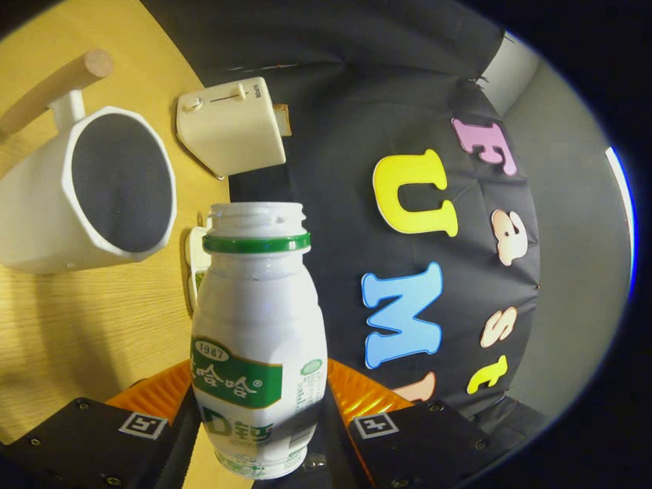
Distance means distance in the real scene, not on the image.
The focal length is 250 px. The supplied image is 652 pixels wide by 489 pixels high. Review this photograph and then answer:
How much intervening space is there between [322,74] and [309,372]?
47.94 inches

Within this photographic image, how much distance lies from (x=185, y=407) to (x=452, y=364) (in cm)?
106.0

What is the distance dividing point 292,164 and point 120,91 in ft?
2.100

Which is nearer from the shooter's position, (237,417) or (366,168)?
(237,417)

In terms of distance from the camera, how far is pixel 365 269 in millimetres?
812

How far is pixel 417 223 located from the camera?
0.856 metres

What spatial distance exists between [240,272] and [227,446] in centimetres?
10.7

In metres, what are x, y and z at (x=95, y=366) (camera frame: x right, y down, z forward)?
(-0.183, 0.118, 0.120)

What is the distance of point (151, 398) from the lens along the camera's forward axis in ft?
0.232

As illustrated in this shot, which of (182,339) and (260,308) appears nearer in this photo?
(260,308)

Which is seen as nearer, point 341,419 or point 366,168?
point 341,419

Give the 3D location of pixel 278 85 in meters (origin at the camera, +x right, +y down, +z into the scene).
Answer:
(-0.145, -0.765, 0.857)

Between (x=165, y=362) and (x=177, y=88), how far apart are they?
2.081 ft

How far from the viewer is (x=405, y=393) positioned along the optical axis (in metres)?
0.791

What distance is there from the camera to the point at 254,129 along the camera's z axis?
428 millimetres

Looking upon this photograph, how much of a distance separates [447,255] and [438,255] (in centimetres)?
4.0

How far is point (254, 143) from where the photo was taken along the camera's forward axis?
0.486m

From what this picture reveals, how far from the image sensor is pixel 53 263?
70 mm

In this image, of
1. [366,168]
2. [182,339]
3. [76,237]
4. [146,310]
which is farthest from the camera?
[366,168]

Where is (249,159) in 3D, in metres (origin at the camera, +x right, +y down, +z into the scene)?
(-0.169, -0.233, 0.550)

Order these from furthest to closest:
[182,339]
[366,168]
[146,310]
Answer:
[366,168]
[182,339]
[146,310]

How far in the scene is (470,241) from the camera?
879mm

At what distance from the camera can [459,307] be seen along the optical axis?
2.775ft
